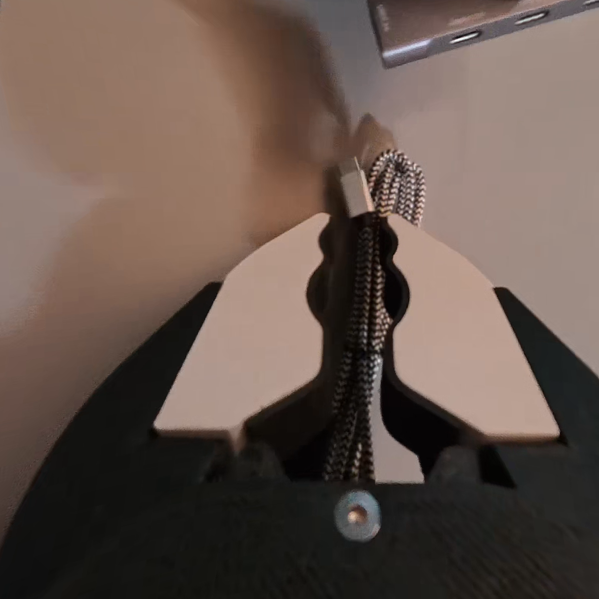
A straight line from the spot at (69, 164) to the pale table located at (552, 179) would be 23.2 cm long.
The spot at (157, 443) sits 7.0 cm from the camera.
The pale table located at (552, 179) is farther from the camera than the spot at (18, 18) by 8.5 cm.
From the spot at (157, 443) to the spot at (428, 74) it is 18.8 cm.
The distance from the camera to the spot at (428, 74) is 17.3 cm.
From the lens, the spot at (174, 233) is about 13.5 cm away.
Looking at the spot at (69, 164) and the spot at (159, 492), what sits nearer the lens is the spot at (159, 492).
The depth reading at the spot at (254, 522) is 5.6 cm.
